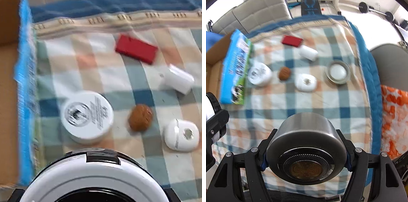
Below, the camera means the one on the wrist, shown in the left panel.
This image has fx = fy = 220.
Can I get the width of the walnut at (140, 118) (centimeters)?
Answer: 3.4 centimeters
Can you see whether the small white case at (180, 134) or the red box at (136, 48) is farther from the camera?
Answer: the red box
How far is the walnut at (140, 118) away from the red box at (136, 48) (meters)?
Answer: 0.129 meters
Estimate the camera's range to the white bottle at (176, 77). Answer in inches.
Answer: 12.2 inches
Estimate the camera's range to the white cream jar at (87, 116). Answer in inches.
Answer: 11.4 inches
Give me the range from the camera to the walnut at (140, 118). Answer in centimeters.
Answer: 29.9 centimeters
